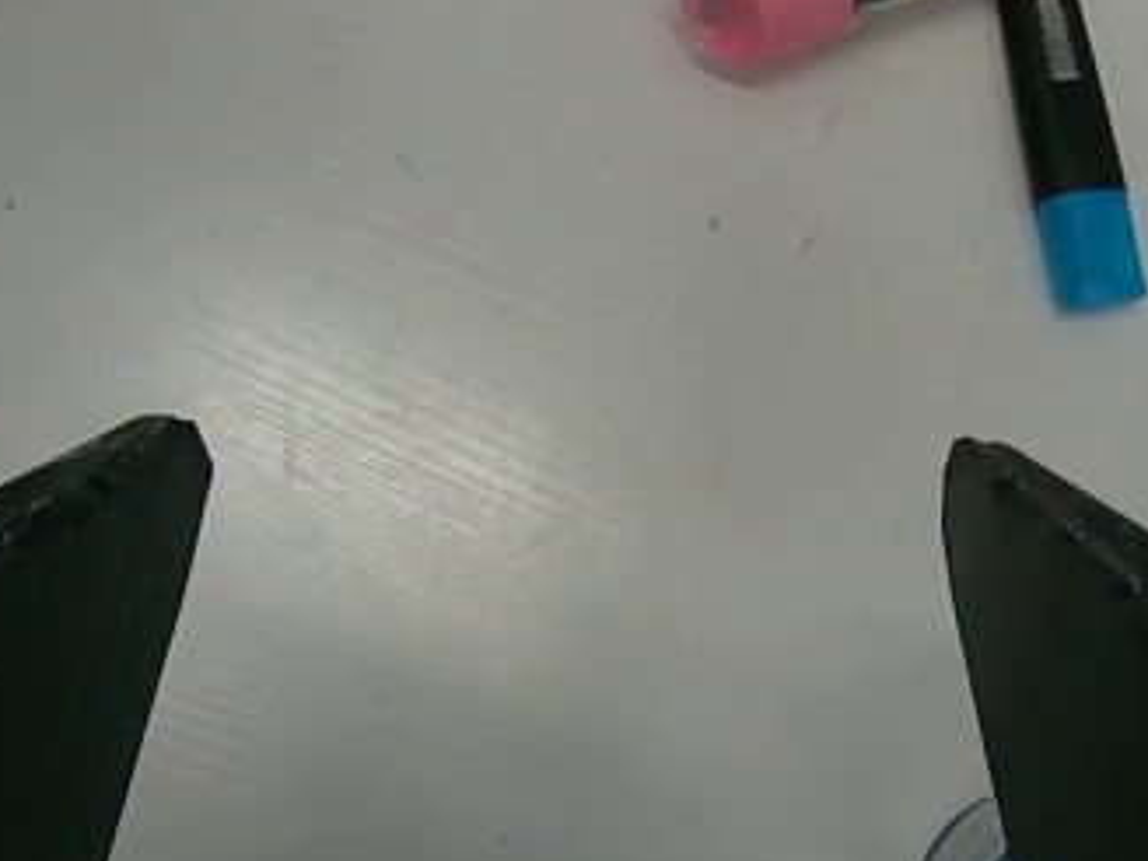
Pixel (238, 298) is 0.0 cm above the work surface.
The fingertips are 22.4 cm off the work surface.
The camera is 37.3 cm above the work surface.
